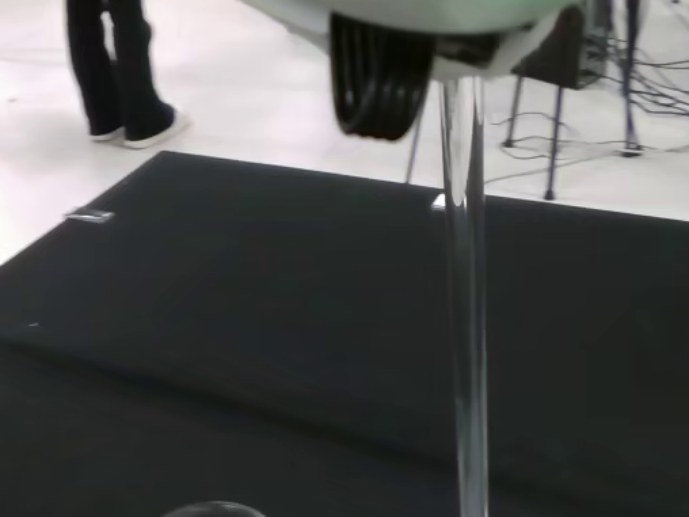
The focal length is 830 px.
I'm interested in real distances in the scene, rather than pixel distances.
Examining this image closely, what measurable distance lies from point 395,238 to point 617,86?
2.452 m

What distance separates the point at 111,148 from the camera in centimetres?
277.8

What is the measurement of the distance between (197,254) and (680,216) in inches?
69.50

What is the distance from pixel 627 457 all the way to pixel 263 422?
0.758 ft

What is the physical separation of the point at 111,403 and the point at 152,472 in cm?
7.9

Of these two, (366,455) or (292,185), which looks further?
(292,185)

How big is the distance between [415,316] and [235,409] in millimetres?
161

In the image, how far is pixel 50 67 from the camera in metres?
3.514

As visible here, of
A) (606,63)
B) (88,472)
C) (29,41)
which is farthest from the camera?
(29,41)

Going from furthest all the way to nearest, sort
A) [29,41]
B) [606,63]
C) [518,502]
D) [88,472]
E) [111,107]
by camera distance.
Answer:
1. [29,41]
2. [606,63]
3. [111,107]
4. [88,472]
5. [518,502]

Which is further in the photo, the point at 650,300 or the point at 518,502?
the point at 650,300

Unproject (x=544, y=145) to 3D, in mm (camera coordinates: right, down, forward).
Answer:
(622, -352, 2593)

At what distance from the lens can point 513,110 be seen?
2.669 meters

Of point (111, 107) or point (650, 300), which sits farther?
point (111, 107)

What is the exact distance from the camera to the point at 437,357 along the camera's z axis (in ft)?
1.982

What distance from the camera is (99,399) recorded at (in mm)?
589

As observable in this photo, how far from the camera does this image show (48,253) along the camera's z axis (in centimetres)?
76.8

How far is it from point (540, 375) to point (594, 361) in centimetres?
4.2

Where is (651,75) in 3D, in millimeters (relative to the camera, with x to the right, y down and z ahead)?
(1098, -657, 2998)

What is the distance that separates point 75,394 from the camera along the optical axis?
59.7 cm

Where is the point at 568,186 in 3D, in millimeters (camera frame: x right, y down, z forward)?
(638, -206, 2375)

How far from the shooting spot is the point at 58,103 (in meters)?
3.151

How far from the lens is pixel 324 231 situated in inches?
30.16
